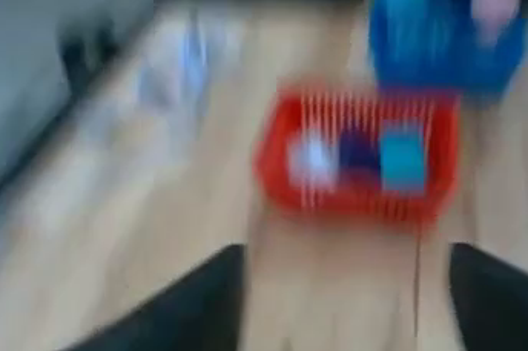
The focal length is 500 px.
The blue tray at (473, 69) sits four hundred two millimetres from the gripper's fingertips.
